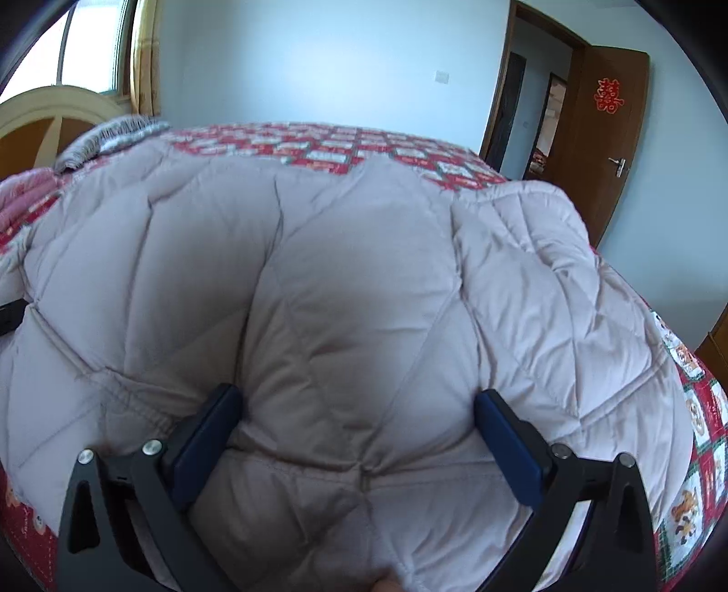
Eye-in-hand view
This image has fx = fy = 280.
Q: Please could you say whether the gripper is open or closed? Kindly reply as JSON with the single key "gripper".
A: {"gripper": "open"}
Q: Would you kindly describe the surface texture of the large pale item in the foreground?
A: It has a puffy, quilted texture with stitched seams and creases.
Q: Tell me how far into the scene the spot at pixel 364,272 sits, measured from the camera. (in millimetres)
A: 118 millimeters.
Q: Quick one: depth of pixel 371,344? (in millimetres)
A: 102 millimeters.
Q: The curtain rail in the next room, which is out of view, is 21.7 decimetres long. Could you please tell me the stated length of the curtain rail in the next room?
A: The curtain rail in the next room is stated to be 21.7 decimetres long.
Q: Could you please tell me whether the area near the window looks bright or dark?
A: The area seen through the window looks very bright.
